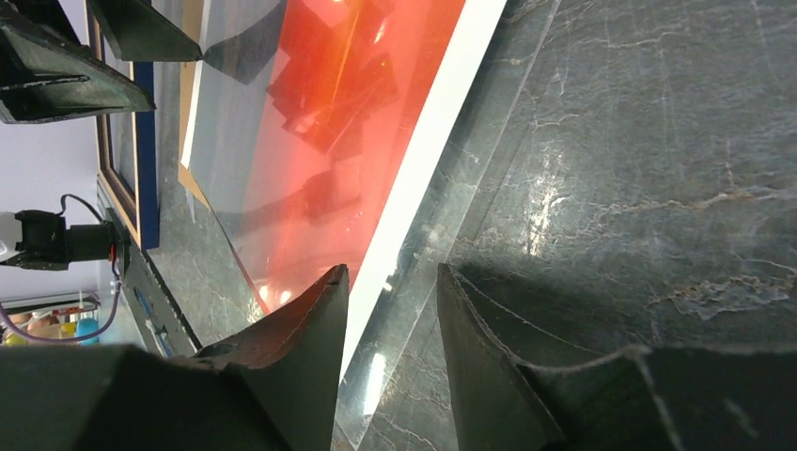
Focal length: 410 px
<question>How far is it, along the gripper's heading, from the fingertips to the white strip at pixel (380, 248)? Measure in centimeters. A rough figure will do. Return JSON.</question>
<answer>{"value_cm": 2}</answer>
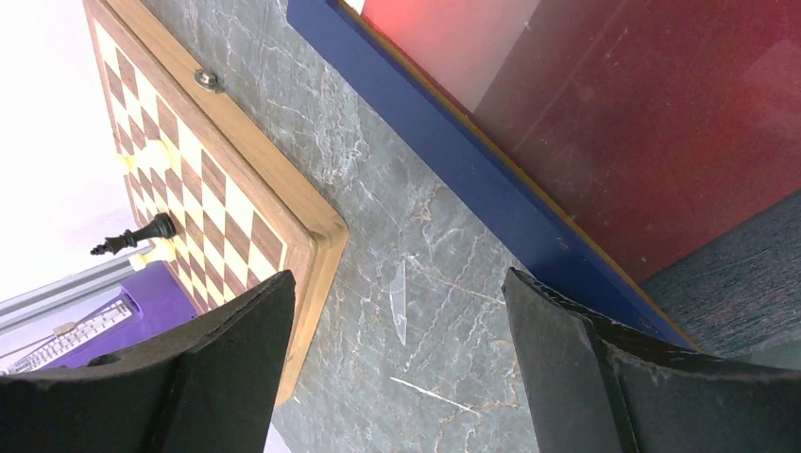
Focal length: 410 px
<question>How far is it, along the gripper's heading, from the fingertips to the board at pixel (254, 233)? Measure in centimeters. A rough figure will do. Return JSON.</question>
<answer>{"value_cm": 8}</answer>
